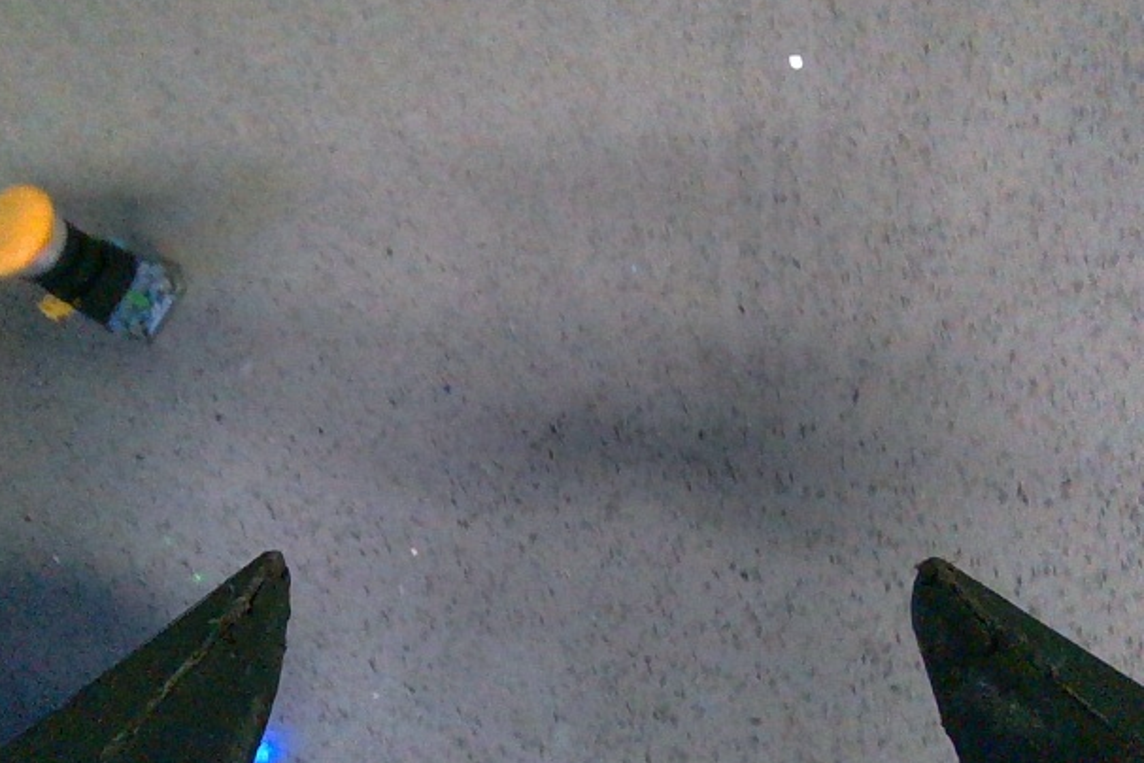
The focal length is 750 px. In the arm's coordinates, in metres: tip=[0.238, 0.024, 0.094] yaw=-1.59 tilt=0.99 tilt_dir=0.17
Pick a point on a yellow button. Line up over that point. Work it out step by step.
Yellow button: at (12, 231)
Spot straight below the gripper: (695, 685)
Offset right in the image ≈ -0.238 m
Offset up in the image ≈ 0.159 m
Image right, in the arm's axes = (cos(yaw), sin(yaw)) = (cos(-1.59), sin(-1.59)) = (-0.019, -1.000)
Image up, in the arm's axes = (-sin(yaw), cos(yaw)) = (1.000, -0.019)
Move = offset right * image right + offset up * image up = -0.238 * (-0.019, -1.000) + 0.159 * (1.000, -0.019) = (0.164, 0.235) m
Target = tip + move = (0.238, 0.024) + (0.164, 0.235) = (0.402, 0.259) m
Length of the move = sqrt(0.164^2 + 0.235^2) = 0.287 m
Lined up to begin with (within 0.02 m)? 0.287 >= 0.02, so no
